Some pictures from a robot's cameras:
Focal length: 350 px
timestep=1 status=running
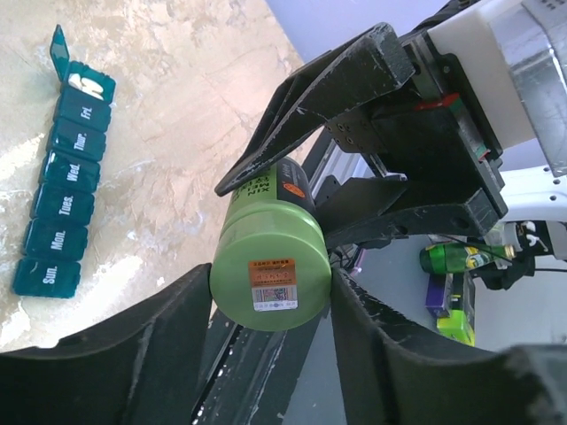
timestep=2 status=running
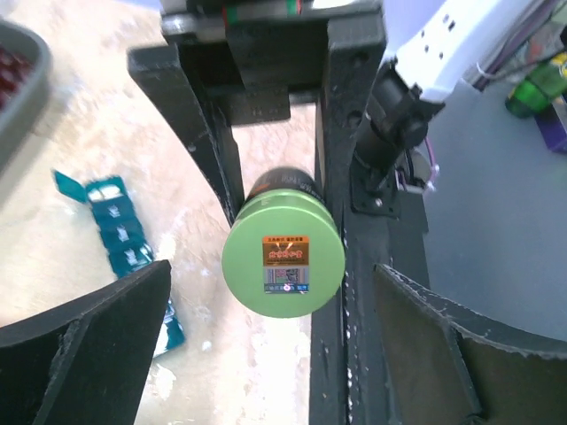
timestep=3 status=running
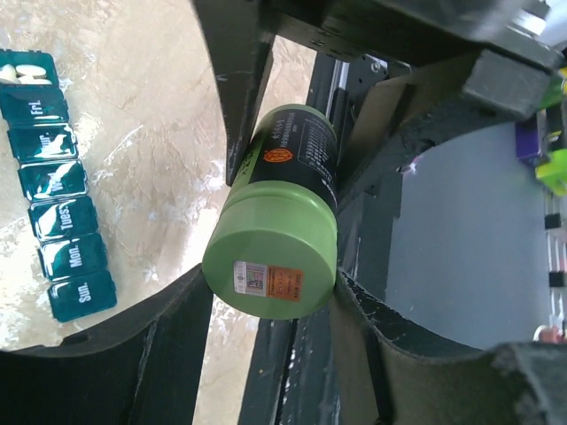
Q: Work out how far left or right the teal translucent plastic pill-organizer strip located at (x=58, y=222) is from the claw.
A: 15.5 centimetres left
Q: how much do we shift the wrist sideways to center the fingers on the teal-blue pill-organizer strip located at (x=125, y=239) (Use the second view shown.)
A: 15.8 centimetres left
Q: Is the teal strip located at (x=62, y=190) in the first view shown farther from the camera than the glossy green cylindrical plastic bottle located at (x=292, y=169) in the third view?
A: yes
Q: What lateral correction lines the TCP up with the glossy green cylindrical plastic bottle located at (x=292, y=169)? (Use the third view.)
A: 1.0 centimetres right
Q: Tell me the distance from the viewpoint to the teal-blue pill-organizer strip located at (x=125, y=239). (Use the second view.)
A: about 35.1 centimetres
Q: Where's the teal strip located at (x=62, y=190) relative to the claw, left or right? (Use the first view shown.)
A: left
